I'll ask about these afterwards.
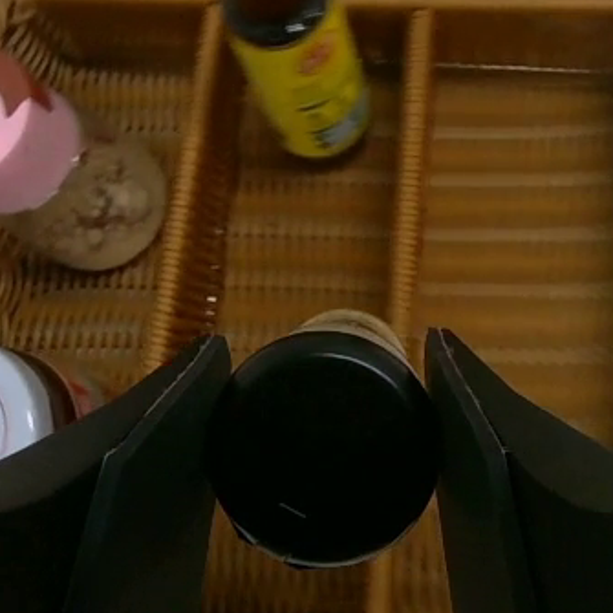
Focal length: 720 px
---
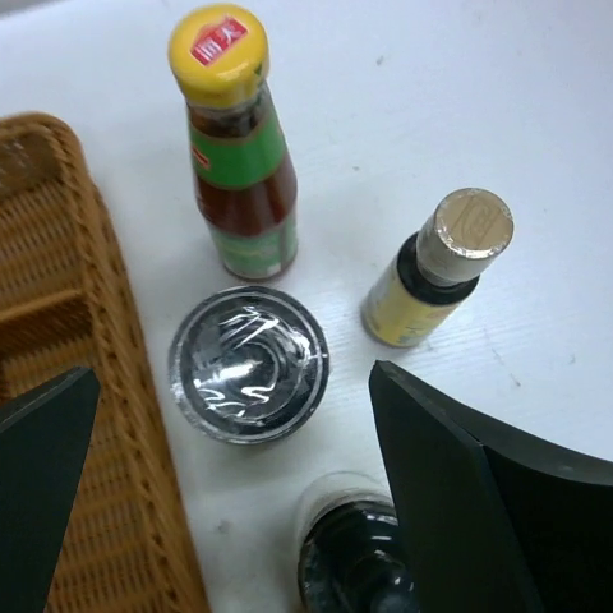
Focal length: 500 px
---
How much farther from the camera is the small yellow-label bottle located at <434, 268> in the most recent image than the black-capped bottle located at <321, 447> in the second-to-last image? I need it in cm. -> 8.4cm
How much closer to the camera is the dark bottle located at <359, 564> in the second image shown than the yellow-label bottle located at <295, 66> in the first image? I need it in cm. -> 6.2cm
